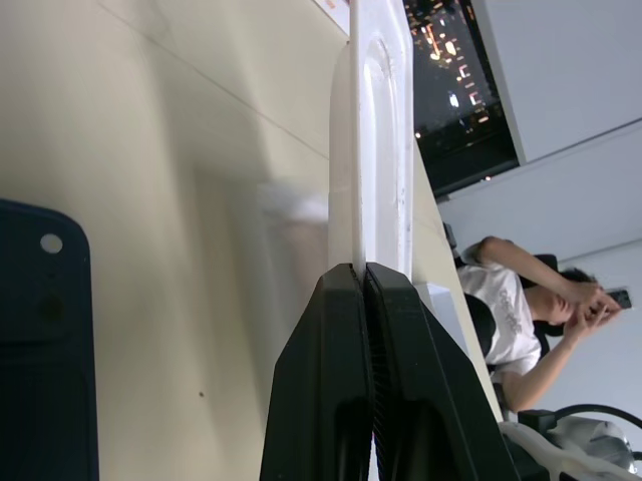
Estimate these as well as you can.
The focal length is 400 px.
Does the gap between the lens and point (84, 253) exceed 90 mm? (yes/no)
Yes.
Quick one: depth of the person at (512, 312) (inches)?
38.0
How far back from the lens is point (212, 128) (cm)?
21.8
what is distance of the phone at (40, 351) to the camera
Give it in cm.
10.9
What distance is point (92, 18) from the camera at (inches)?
6.8
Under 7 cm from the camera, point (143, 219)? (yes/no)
No.
